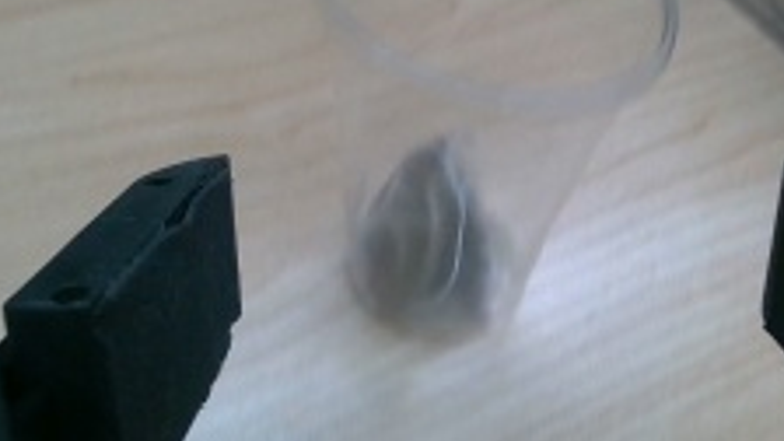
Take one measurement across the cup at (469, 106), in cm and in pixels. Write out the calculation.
Actual span ≈ 5.8 cm
Endpoints: (344, 121), (646, 85)
Span in the image = √((646 - 344)² + (121 - 85)²) = 304 px
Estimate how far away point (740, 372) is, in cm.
20.1
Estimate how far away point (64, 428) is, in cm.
6.9
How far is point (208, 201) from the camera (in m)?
0.089
